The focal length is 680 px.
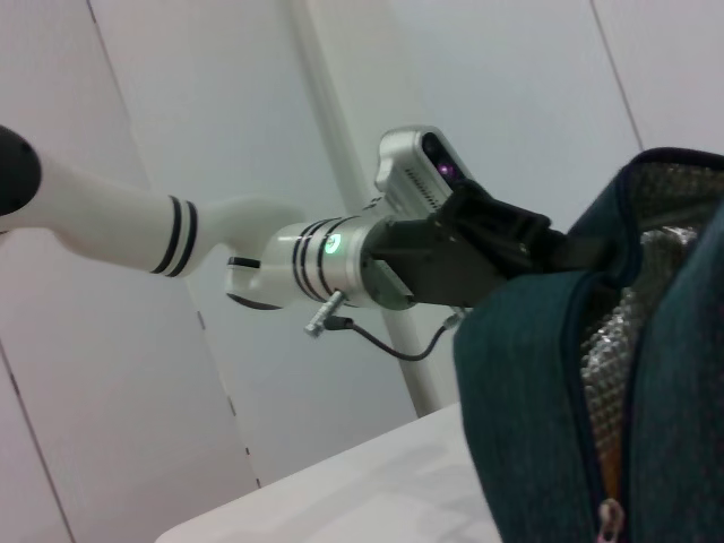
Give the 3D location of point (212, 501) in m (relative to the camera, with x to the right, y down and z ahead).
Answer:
(-0.334, 0.485, 1.463)

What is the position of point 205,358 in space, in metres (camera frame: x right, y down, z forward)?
(-0.351, 0.181, 1.465)

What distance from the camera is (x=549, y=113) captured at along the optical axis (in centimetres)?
82.0

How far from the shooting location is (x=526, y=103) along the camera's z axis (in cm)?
85.0

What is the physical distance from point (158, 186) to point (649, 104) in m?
1.016

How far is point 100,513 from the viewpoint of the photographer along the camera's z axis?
1385mm

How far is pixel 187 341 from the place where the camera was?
1456 millimetres

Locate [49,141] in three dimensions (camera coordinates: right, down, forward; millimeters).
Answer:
(-635, -261, 1372)

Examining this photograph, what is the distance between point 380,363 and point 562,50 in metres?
0.865

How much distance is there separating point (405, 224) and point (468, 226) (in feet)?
0.207

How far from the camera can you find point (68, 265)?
138.9 cm

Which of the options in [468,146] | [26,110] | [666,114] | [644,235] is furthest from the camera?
[26,110]

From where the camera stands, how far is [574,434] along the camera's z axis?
19.9 cm

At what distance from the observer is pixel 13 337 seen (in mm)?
1354

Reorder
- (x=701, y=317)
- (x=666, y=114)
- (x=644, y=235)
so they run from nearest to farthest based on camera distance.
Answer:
(x=701, y=317) < (x=644, y=235) < (x=666, y=114)

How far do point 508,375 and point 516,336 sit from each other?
0.012 metres

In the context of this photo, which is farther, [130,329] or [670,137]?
[130,329]

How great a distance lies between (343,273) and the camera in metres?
0.394

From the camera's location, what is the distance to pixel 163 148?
1411 mm

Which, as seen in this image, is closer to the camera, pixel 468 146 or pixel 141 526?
pixel 468 146

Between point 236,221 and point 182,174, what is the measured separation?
3.222 ft

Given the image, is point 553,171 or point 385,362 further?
point 385,362

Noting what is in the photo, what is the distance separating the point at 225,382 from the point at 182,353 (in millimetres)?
110
